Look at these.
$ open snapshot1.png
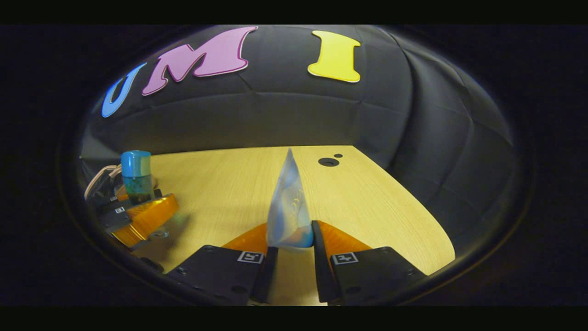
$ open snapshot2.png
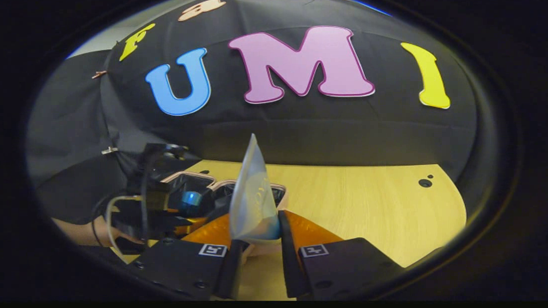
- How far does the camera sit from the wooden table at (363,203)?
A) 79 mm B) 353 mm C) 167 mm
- B
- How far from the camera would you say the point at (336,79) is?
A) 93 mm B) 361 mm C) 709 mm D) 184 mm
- B
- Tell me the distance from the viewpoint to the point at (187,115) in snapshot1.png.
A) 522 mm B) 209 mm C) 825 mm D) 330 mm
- D
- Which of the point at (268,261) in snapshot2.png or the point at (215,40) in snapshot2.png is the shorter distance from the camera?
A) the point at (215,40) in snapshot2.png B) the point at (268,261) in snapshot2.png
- B
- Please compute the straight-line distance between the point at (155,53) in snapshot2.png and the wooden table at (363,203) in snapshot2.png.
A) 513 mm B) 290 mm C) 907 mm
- C
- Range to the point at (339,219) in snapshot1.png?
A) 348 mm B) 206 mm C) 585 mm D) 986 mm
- B
